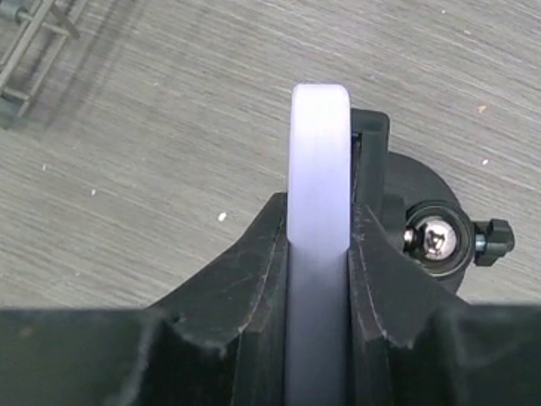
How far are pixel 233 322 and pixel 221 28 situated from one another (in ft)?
1.09

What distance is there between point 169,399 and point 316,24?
363 mm

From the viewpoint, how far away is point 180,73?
37.8 centimetres

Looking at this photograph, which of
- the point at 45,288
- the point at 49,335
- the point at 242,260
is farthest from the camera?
the point at 45,288

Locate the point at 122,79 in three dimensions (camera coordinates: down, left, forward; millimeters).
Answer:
(-80, 95, 378)

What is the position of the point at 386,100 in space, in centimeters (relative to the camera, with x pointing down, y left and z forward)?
(-6.8, -7.6, 37.3)

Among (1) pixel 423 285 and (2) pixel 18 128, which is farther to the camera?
(2) pixel 18 128

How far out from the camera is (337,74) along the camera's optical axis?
1.233 ft

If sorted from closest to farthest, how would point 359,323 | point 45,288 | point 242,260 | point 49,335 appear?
point 49,335, point 359,323, point 242,260, point 45,288

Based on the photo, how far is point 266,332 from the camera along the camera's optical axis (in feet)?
0.24

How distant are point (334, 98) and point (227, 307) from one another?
0.05 meters

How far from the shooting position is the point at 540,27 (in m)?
0.38

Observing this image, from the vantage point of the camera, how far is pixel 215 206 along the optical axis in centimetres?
36.8

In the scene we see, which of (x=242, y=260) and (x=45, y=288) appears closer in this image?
(x=242, y=260)

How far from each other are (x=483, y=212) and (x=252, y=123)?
0.523ft

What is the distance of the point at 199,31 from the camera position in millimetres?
381

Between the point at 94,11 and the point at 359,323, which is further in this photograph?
the point at 94,11

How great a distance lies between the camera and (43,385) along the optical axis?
3.4cm

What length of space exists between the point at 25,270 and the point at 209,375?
34.7cm

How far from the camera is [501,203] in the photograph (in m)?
0.36

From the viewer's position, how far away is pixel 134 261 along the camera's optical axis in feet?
1.20

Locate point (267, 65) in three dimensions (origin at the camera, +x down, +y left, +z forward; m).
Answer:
(-0.090, 0.002, 0.377)

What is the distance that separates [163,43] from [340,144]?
0.29 meters
